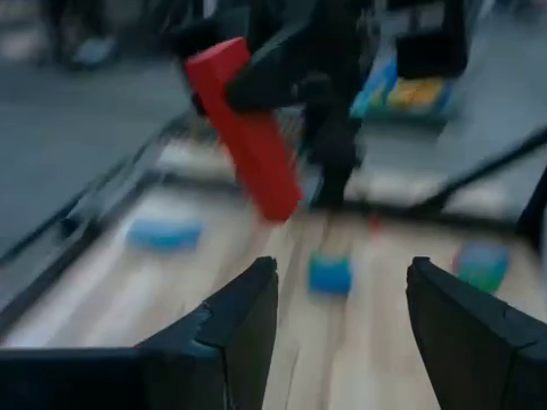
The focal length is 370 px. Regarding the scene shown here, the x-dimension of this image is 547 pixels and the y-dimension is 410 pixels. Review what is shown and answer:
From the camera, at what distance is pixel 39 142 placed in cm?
286.4

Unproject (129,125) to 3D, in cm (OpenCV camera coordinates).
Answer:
(-116.0, -64.3, 312.3)

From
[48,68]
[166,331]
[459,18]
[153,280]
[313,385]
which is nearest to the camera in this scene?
[166,331]

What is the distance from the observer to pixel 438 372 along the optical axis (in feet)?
0.27

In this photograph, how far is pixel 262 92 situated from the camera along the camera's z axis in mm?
169

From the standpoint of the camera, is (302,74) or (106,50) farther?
(106,50)

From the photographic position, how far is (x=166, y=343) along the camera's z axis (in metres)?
0.06

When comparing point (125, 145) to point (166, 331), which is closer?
point (166, 331)

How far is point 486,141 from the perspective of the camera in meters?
2.74

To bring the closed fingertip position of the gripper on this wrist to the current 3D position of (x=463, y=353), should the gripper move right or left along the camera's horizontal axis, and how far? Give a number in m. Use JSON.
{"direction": "right", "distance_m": 0.017}

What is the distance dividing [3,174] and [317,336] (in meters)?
2.67

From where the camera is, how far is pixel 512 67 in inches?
155.88

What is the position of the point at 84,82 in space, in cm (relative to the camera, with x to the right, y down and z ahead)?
(-195.2, -127.7, 404.3)

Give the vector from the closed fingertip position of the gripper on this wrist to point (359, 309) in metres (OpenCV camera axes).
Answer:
(0.102, 0.129, 0.407)

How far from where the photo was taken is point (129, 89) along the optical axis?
12.726ft

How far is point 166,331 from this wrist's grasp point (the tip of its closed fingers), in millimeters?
58

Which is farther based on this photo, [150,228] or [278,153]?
[150,228]

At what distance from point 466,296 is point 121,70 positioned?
4.97 meters

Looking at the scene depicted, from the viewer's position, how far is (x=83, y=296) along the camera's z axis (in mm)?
539

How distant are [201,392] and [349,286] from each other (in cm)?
50.2

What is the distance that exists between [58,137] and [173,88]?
53.33 inches

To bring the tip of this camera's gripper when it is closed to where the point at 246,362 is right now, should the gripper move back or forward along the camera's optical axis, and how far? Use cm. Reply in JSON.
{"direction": "back", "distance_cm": 3.5}

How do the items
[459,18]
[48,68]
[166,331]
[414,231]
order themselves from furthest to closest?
[48,68]
[414,231]
[459,18]
[166,331]

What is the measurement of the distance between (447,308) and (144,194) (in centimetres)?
73.5

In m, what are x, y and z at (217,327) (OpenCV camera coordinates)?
(-0.010, 0.022, 0.066)

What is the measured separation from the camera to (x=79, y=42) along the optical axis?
4.27m

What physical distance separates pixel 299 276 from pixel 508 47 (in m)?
5.33
